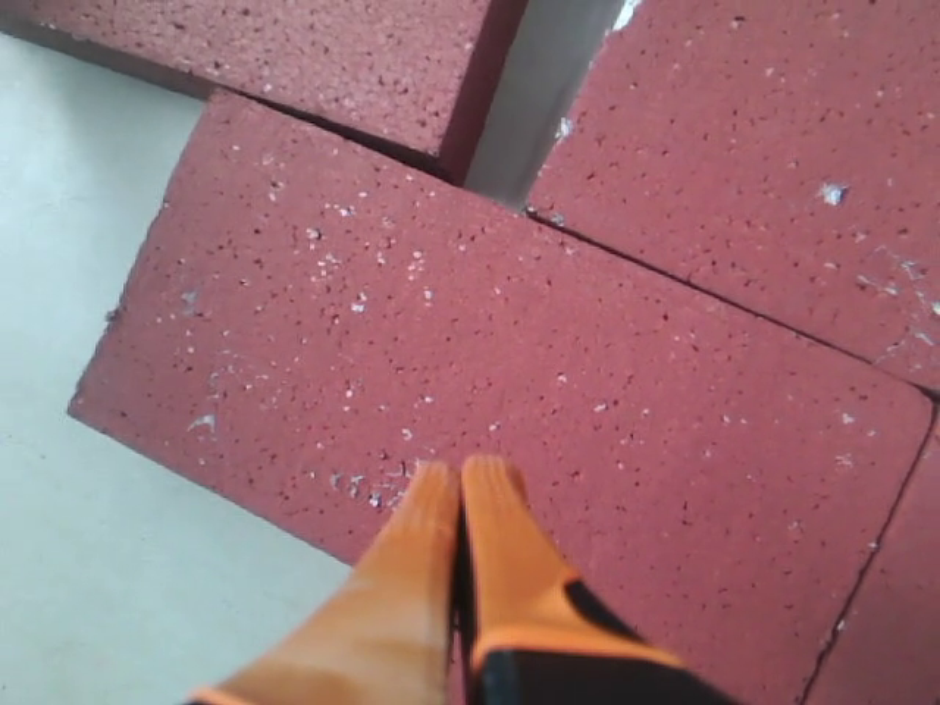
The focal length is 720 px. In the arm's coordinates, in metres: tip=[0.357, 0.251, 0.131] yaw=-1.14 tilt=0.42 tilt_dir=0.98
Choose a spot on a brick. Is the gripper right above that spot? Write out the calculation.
Brick: pixel (334, 316)
Where the gripper would land: (533, 428)
Gap right in the image ≈ -0.064 m
Gap up in the image ≈ 0.031 m
Image right, in the arm's axes = (cos(yaw), sin(yaw)) = (cos(-1.14), sin(-1.14)) = (0.418, -0.909)
Image up, in the arm's axes = (-sin(yaw), cos(yaw)) = (0.909, 0.418)
Move = gap right · image right + gap up · image up = -0.064 · (0.418, -0.909) + 0.031 · (0.909, 0.418) = (0.001, 0.071) m
Goal = tip + move = (0.357, 0.251) + (0.001, 0.071) = (0.358, 0.322) m
Length of the move = √(0.001² + 0.071²) = 0.071 m
Lined up (within 0.02 m)? 0.071 ≥ 0.02, so no
